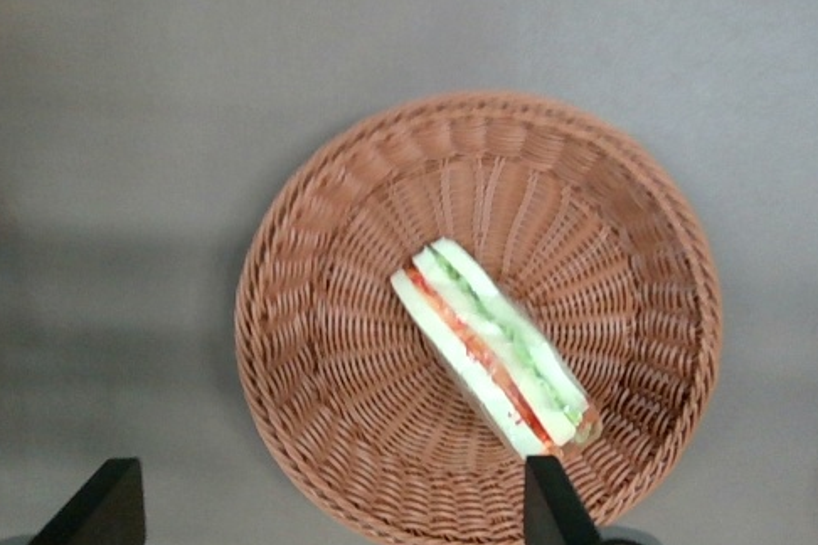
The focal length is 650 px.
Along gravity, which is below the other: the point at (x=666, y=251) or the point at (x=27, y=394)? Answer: The point at (x=27, y=394)
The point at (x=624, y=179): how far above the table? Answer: 4.1 centimetres
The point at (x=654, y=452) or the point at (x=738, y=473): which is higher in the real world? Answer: The point at (x=654, y=452)
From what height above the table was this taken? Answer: 43.1 centimetres
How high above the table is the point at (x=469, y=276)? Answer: 5.1 centimetres
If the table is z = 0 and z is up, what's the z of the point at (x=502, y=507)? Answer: 3.5 centimetres
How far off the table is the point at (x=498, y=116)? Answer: 5.2 centimetres
